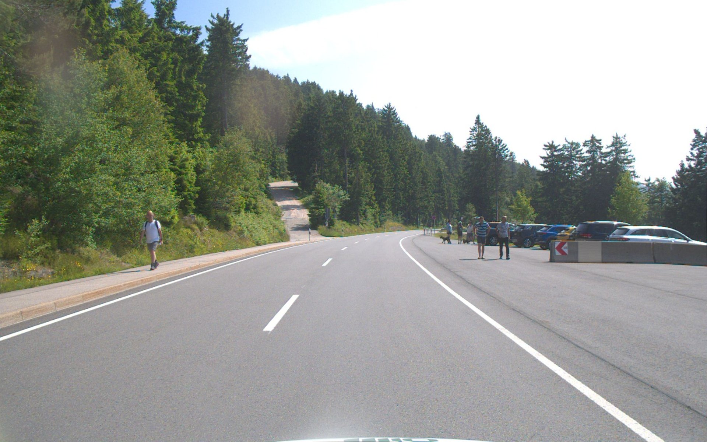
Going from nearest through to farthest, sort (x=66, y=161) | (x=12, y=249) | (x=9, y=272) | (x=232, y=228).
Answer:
(x=9, y=272), (x=12, y=249), (x=66, y=161), (x=232, y=228)

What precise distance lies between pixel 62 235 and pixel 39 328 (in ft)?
37.4

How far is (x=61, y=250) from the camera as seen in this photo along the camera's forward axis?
1821 centimetres

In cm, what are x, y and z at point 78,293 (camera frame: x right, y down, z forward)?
(-538, 139, 1138)

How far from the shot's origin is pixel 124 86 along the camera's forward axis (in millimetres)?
23379

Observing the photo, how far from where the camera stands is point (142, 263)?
20838 millimetres

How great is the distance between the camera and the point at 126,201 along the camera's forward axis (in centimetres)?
2132

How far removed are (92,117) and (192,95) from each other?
1922cm

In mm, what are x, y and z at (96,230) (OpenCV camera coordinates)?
(-8764, 428, 19799)

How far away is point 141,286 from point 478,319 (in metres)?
8.29

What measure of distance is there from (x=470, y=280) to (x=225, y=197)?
24.9 m

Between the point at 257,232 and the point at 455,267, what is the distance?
25134 millimetres

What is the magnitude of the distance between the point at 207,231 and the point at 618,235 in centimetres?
2062

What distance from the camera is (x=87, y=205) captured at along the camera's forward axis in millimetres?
18132

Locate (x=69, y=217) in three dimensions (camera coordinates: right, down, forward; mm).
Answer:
(-9552, -6, 19565)

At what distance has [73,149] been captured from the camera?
1877 centimetres

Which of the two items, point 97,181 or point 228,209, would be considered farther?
point 228,209

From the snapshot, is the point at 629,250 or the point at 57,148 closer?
the point at 57,148

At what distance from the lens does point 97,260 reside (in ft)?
61.9

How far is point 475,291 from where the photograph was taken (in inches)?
522

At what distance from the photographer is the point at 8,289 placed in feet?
41.6

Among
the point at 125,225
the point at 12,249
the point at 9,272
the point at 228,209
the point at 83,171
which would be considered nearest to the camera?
the point at 9,272

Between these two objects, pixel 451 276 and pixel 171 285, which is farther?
pixel 451 276
